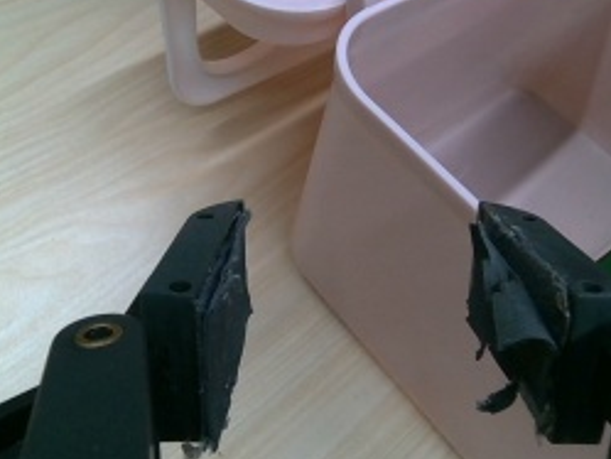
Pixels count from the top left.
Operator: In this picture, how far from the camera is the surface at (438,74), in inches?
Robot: 9.3 in
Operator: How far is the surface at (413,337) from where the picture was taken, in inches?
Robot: 7.6 in
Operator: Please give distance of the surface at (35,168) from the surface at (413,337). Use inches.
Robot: 7.5 in
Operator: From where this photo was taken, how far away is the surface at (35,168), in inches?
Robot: 10.0 in
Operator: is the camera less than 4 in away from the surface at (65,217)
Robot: No
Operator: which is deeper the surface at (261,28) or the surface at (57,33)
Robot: The surface at (57,33)
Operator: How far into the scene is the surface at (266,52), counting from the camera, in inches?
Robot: 10.7 in
